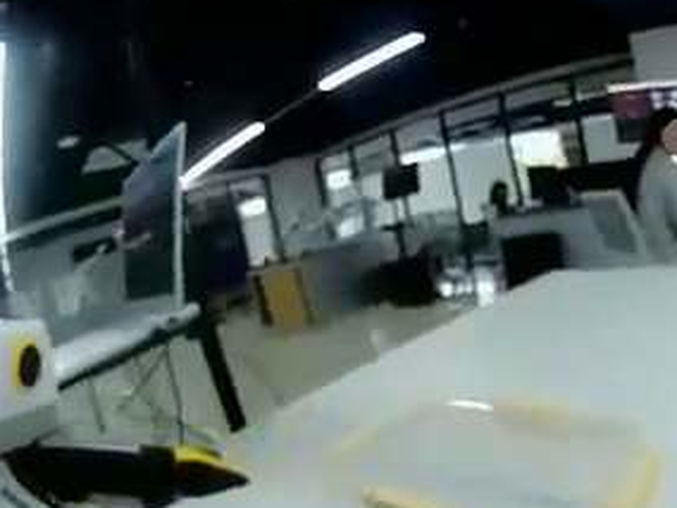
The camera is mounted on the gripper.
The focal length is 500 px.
- Which is closer to where the photo was taken from, pixel 363,118 or pixel 637,304?
- Pixel 637,304
- For the log: distance between pixel 89,51 and pixel 508,203?
- Approximately 4.06 m
- what's the gap in depth from pixel 177,132 to pixel 508,203
- Approximately 4.22 m
- How far does pixel 618,339 lie from the point of view of this shot?
- Approximately 0.55 m
